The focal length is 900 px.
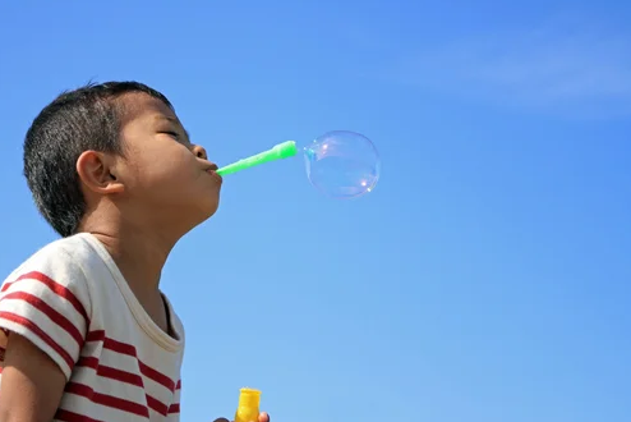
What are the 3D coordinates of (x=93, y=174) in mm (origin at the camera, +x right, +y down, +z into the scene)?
(-642, -105, 2589)

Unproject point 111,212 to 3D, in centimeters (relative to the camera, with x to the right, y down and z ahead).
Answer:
(-58, 1, 253)

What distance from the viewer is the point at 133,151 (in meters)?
2.61

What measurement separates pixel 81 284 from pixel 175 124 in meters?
0.72

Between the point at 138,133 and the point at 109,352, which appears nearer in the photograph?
the point at 109,352

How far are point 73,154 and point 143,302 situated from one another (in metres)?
0.52

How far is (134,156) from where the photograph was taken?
8.53ft

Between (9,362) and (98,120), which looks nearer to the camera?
(9,362)

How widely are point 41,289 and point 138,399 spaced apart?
0.41 meters

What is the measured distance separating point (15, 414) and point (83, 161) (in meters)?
0.84

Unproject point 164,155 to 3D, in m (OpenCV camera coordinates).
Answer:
(-0.44, -0.16, 2.58)

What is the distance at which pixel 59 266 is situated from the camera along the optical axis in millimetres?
2164

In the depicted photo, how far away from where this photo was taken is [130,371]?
2.29m

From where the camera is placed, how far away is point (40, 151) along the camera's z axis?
107 inches

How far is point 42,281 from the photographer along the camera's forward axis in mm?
2113

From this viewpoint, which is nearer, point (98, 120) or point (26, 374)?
point (26, 374)

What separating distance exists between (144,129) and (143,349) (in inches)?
26.4

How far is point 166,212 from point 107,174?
219 millimetres

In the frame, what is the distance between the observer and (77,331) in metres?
2.14

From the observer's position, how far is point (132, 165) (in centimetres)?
259

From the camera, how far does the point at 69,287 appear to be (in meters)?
2.15
